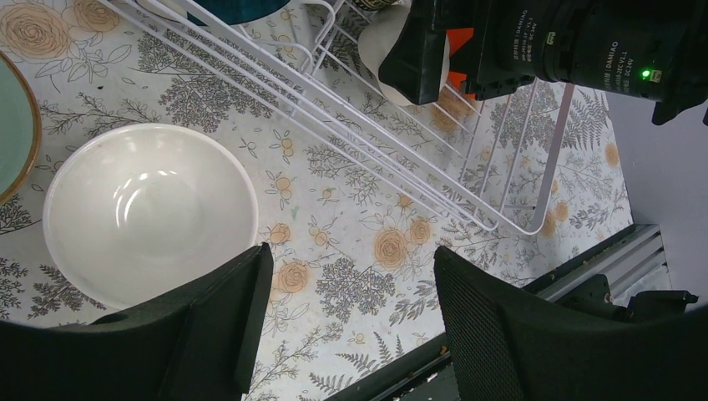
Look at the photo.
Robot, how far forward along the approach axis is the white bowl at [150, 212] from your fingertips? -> The white bowl at [150, 212]: 83 millimeters.
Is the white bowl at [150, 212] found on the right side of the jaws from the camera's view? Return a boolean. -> false
